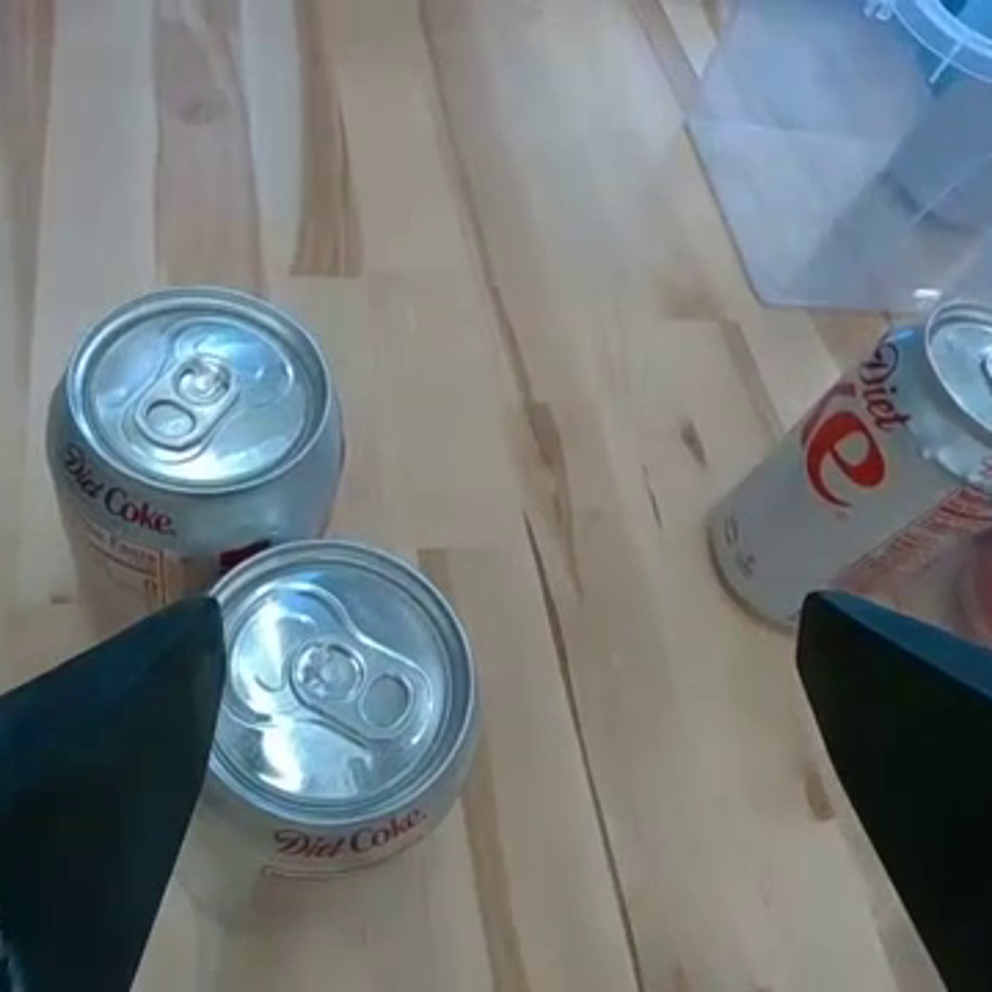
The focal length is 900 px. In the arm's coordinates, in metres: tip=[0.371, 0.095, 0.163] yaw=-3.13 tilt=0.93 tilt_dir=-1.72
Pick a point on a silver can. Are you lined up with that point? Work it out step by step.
Silver can: pixel (348, 726)
Going straight down, the gripper lands at: (437, 774)
Error right in the picture: about -0.017 m
Error up in the picture: about 0.007 m
Picture right, in the arm's axes = (cos(yaw), sin(yaw)) = (cos(-3.13), sin(-3.13)) = (-1.000, -0.012)
Picture up, in the arm's axes = (-sin(yaw), cos(yaw)) = (0.012, -1.000)
Move = error right * picture right + error up * picture up = -0.017 * (-1.000, -0.012) + 0.007 * (0.012, -1.000) = (0.017, -0.007) m
Target = tip + move = (0.371, 0.095) + (0.017, -0.007) = (0.388, 0.088) m
Length of the move = sqrt(0.017^2 + (-0.007)^2) = 0.018 m
Lined up (within 0.02 m)? 0.018 < 0.02, so yes
